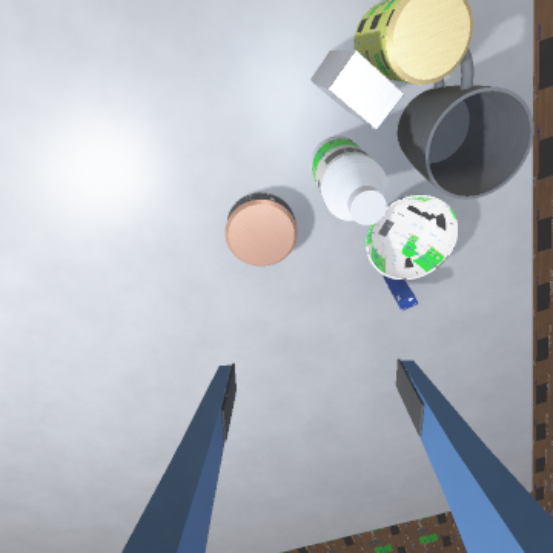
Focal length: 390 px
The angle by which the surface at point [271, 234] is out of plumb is 90 deg.
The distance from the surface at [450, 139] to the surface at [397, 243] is 14 cm.
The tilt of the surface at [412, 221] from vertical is 90 deg.
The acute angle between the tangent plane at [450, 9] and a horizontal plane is 0 deg.
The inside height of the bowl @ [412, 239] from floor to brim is 4 cm.
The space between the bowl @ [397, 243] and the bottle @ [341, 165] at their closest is 4 cm.
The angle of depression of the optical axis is 60 deg.
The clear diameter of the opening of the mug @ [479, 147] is 9 cm.
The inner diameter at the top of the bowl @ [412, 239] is 11 cm.
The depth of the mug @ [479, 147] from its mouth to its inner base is 10 cm.
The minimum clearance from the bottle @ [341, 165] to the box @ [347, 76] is 3 cm.
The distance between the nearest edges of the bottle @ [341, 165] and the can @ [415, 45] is 7 cm.
